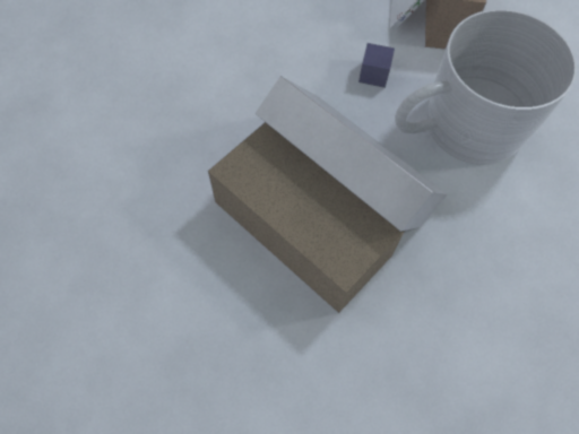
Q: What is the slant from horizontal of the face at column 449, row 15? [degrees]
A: 90 degrees.
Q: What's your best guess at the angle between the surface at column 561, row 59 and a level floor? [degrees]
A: 90 degrees.
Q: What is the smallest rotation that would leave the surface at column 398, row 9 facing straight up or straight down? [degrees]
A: 64 degrees.
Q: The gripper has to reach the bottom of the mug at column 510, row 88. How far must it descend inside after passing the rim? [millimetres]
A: 79 mm.
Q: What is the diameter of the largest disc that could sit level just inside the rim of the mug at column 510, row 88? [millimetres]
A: 95 mm.
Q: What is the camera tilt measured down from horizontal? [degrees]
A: 65 degrees.
